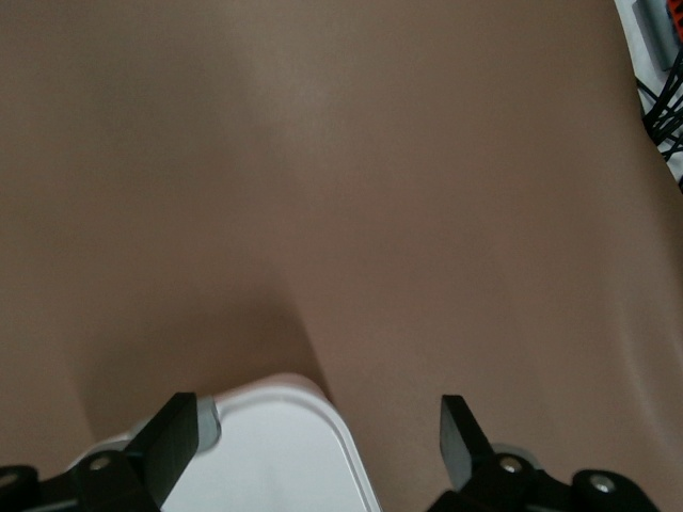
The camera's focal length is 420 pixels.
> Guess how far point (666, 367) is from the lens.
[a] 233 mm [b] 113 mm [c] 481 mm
c
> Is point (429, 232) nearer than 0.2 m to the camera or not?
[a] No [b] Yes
a
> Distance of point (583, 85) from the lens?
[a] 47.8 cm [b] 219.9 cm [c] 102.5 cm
a
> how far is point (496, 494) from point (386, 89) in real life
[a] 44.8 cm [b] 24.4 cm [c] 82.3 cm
a
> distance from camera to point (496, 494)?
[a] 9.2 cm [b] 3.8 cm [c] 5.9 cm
a
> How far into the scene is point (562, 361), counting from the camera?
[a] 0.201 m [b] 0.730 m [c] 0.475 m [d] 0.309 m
c
